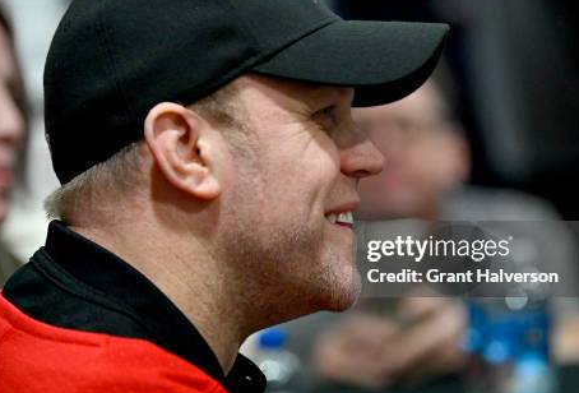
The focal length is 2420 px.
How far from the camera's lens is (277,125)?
103 inches

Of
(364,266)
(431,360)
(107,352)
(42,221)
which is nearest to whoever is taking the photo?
(107,352)

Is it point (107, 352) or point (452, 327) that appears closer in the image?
point (107, 352)

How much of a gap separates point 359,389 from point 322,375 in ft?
0.66

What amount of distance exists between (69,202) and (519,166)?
17.4 ft

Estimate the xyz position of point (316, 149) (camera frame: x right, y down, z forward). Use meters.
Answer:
(0.03, -0.05, 2.70)

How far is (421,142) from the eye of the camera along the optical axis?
19.7 feet

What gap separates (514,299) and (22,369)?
2318mm

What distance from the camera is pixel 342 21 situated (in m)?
2.81

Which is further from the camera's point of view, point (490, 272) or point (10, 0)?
point (10, 0)

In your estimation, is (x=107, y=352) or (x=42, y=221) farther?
(x=42, y=221)

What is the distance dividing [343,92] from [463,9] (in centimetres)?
579

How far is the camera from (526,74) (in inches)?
309

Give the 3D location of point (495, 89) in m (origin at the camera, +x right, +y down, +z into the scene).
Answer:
(0.68, -0.35, 8.02)

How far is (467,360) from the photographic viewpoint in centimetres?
489

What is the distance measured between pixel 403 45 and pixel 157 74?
0.37m

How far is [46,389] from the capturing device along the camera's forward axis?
2.34 meters

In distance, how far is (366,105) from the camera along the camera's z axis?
9.90ft

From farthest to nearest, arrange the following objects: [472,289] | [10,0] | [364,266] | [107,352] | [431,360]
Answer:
[10,0], [431,360], [472,289], [364,266], [107,352]

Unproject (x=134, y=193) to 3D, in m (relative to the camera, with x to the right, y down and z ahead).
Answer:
(-0.17, 0.00, 2.64)

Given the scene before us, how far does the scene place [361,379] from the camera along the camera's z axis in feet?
16.2

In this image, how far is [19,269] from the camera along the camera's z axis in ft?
9.06

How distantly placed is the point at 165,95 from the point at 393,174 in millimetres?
3193
